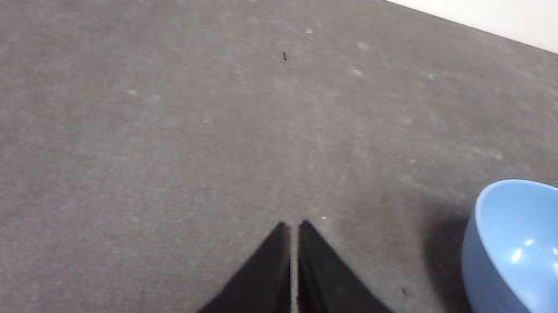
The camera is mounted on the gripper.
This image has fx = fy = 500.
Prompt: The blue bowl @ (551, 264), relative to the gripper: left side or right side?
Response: Right

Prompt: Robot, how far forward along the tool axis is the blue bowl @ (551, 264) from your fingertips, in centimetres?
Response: Approx. 15.8 cm

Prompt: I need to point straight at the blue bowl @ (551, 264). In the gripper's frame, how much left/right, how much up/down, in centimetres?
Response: Right by 16.0 cm, then down by 12.6 cm

